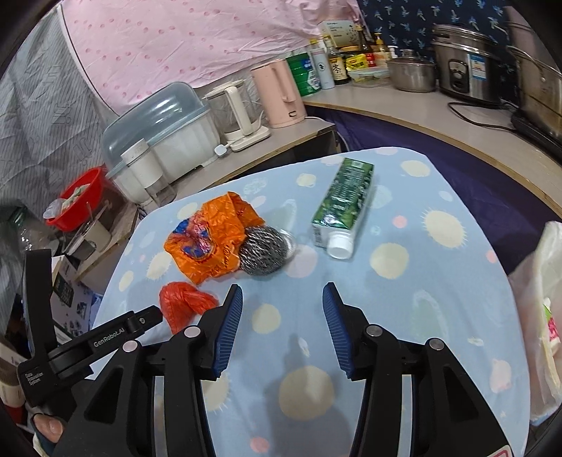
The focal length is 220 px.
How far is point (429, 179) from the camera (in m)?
0.283
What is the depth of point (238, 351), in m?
0.204
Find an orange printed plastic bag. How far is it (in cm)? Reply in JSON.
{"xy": [206, 242], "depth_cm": 24.6}
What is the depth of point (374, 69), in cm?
60.1
